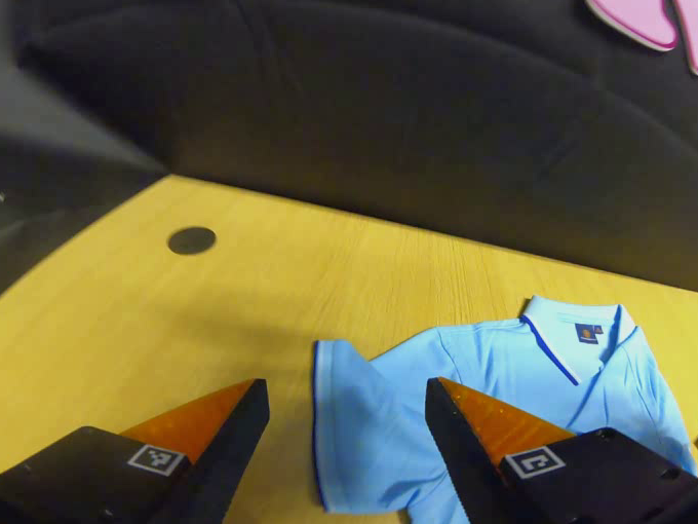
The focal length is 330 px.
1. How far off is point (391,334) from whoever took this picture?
10.6 inches
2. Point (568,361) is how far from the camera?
10.1 inches
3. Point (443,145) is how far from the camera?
11.4 inches
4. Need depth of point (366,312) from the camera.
11.1 inches
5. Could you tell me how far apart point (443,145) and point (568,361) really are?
10.6 inches
